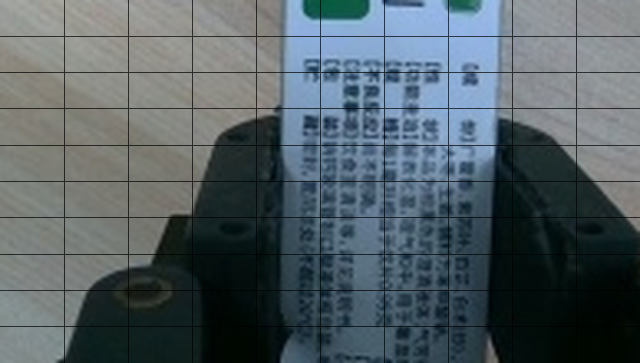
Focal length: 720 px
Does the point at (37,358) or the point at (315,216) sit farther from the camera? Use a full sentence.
From the camera's viewpoint, the farther of the point at (37,358) and the point at (315,216) is the point at (37,358).
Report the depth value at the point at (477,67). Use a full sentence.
The z-distance from the camera to the point at (477,67) is 0.091 m.
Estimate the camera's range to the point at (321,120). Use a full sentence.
The point at (321,120) sits 0.093 m from the camera.
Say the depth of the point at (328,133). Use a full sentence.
The distance between the lens and the point at (328,133) is 0.093 m.
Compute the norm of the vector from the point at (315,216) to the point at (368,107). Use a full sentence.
Measured in 3D, the distance from the point at (315,216) to the point at (368,107) is 0.016 m.
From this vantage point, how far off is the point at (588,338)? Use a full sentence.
Seen from the camera, the point at (588,338) lies at a depth of 0.076 m.
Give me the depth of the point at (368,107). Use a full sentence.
The distance between the lens and the point at (368,107) is 0.092 m.
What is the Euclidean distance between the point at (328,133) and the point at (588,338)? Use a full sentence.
The actual distance between the point at (328,133) and the point at (588,338) is close to 0.039 m.
